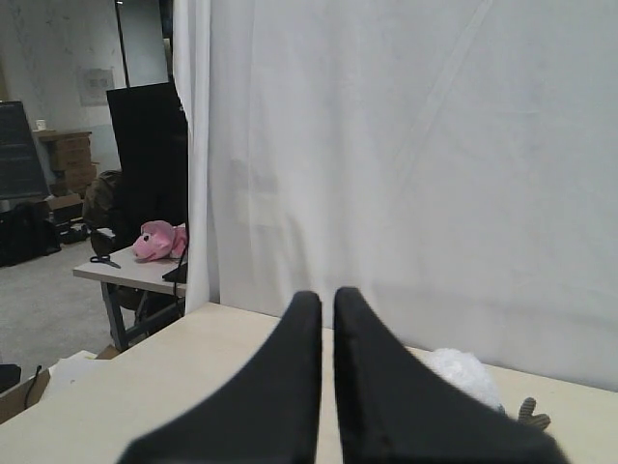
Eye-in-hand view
how far away is the pink plush at (155, 241) from the camera in this shot
I need it in centimeters. Digits only.
=> 154.0
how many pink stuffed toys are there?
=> there's just one.
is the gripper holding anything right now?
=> no, there's nothing visible between its fingers.
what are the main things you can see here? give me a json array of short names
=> ["white curtain", "light wooden tabletop", "black gripper fingers", "pink plush toy", "small side table", "crumpled white item", "small brown object", "black monitor or panel"]
